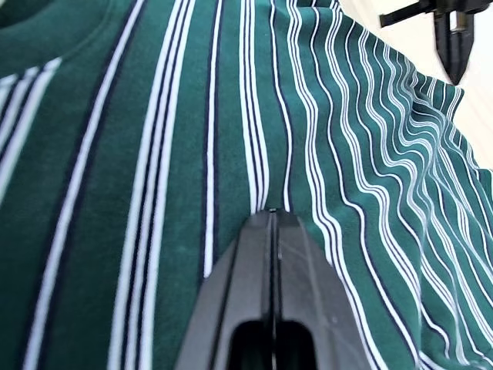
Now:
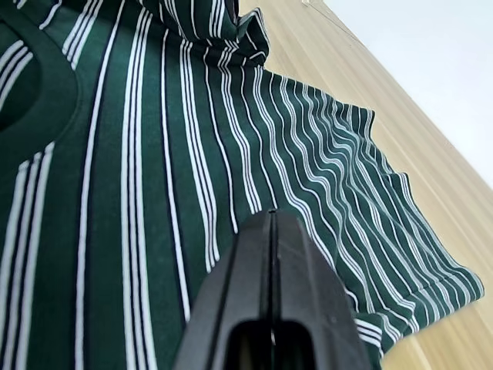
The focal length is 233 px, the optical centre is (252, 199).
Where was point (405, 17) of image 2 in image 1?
out of view
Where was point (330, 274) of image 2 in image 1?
on the gripper
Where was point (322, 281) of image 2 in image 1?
on the gripper
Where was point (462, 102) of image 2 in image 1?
out of view
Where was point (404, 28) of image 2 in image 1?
out of view
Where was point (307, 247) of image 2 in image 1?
on the gripper
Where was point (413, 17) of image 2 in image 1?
out of view
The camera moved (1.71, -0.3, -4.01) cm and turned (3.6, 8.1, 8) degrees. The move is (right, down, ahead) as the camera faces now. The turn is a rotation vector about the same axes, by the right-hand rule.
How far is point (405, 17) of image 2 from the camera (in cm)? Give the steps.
Same point in image 1: out of view, so can't triangulate
Depth ≈ 61.7 cm
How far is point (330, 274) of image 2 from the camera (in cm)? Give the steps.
Same point in image 1: it moves with the camera, so can't triangulate
Depth ≈ 6.5 cm
